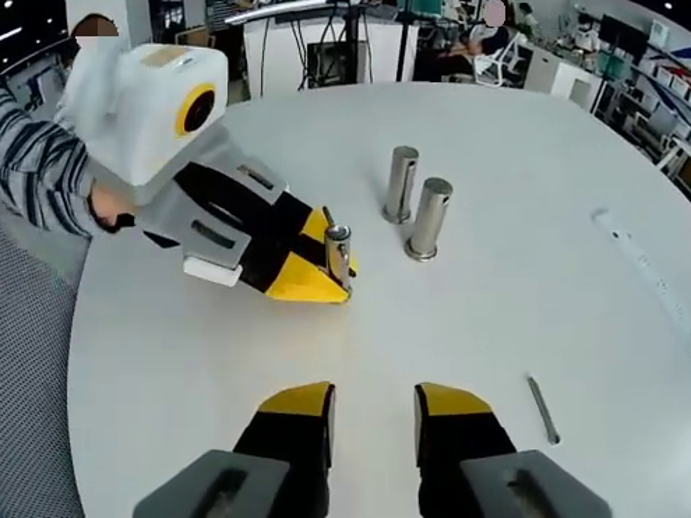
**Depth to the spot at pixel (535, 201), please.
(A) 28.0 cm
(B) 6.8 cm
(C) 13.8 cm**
(A)

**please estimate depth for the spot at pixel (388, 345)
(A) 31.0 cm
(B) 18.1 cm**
(B)

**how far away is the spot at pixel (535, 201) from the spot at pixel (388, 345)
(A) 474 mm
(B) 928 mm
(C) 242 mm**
(C)

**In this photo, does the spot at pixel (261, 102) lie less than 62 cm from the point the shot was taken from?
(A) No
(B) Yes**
(B)

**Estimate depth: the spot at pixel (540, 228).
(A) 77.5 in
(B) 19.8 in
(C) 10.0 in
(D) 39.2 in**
(C)

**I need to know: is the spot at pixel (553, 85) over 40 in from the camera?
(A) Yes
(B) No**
(A)

